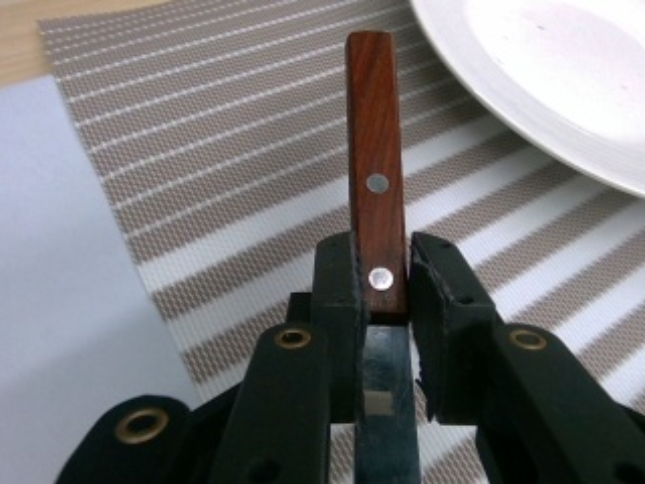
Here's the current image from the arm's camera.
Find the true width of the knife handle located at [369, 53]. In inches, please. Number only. 0.5
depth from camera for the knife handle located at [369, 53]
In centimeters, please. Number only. 11.6
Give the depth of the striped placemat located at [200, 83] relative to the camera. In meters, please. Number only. 0.181
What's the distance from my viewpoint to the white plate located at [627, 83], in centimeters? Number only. 21.1
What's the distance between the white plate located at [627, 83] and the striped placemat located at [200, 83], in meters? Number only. 0.200
